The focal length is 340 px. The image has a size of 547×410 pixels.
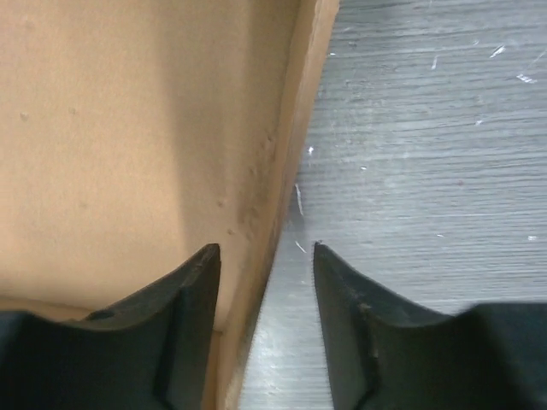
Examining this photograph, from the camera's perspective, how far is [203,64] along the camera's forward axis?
0.460ft

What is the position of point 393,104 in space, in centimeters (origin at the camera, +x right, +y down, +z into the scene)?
(5.5, -4.6, 14.7)

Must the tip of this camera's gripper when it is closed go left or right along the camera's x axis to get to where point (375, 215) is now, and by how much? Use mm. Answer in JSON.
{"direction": "right", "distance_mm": 56}

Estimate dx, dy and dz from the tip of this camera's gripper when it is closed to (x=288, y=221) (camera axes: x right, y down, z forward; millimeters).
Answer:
(12, -11, 21)

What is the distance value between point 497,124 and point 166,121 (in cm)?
14.8

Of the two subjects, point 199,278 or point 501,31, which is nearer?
point 199,278

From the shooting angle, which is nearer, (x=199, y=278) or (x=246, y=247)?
(x=199, y=278)

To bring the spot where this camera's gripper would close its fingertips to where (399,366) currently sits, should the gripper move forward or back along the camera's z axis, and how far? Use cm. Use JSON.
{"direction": "back", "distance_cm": 9.5}

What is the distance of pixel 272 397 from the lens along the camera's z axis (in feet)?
0.727

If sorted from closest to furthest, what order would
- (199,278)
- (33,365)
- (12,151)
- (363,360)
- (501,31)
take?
(33,365)
(363,360)
(199,278)
(501,31)
(12,151)

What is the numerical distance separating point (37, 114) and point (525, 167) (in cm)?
22.7

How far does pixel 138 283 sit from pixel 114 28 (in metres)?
0.125

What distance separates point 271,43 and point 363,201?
0.083 metres

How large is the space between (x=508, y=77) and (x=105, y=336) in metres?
0.174

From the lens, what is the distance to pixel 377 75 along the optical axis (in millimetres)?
143

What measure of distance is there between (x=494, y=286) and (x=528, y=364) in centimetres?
18.5

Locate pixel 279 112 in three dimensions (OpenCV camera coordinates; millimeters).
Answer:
(4, -42, 145)

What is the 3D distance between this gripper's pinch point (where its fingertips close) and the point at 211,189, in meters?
0.039

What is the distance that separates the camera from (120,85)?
0.473 feet

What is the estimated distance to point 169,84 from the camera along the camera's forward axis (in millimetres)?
144

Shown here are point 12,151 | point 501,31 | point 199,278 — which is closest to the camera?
point 199,278

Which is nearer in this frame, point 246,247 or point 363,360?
point 363,360

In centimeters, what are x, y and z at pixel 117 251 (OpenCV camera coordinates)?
(-8.0, 2.3, 17.6)

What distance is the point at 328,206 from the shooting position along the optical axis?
0.167 metres

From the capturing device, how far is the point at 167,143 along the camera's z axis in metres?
0.153

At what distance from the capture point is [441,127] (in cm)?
15.1

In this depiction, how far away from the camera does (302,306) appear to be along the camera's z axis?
19.1 centimetres
